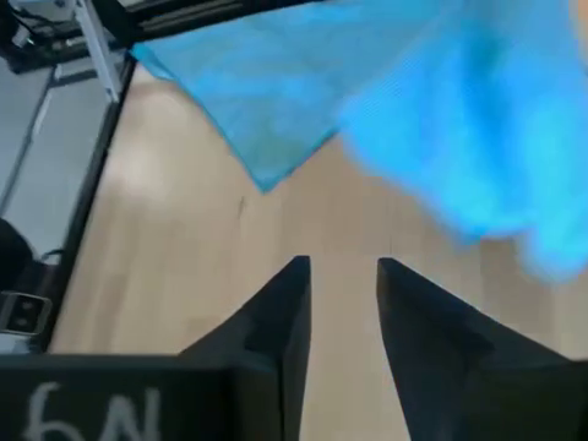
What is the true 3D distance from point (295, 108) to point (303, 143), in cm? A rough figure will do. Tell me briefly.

Measured in 3D, the distance from point (295, 108) to point (303, 143) is 5 cm.

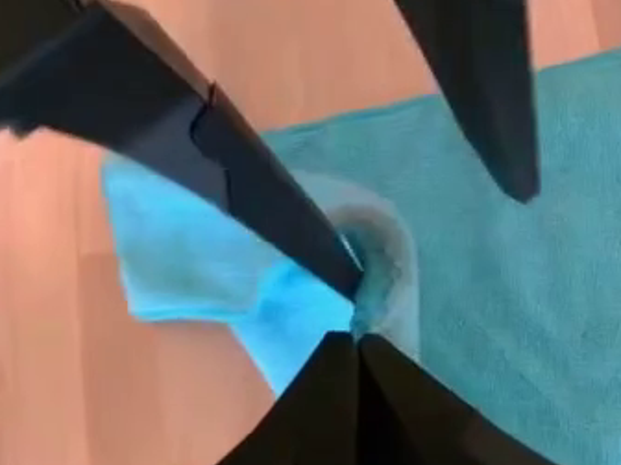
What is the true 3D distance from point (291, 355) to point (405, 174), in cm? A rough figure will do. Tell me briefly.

Measured in 3D, the distance from point (291, 355) to point (405, 174) is 10 cm.

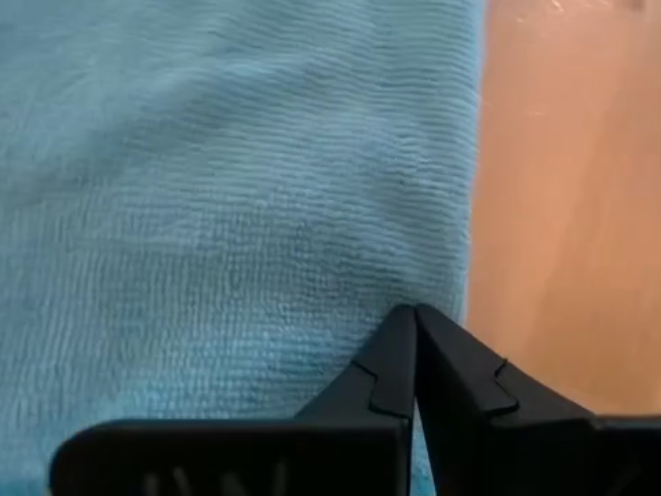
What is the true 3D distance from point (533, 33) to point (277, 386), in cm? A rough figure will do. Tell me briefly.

Measured in 3D, the distance from point (533, 33) to point (277, 386) is 12 cm.

